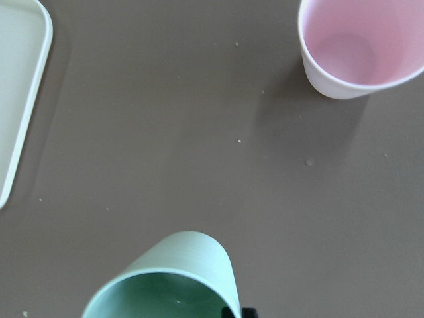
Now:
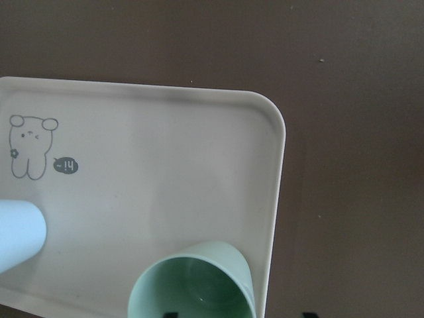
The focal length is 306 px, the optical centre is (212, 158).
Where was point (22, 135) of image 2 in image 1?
out of view
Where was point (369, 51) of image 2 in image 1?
out of view
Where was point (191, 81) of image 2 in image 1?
out of view
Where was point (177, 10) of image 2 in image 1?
out of view
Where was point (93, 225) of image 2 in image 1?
out of view
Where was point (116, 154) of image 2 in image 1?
out of view
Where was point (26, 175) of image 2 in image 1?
out of view
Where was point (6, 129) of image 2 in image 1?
out of view
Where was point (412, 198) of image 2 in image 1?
[170, 113]
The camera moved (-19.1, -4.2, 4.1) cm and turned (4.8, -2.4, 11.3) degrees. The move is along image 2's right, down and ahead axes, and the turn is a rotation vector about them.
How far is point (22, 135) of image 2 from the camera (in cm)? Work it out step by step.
Same point in image 1: out of view, so can't triangulate
Depth ≈ 34.3 cm
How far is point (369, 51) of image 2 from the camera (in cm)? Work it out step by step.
Same point in image 1: out of view, so can't triangulate
Depth ≈ 25.6 cm
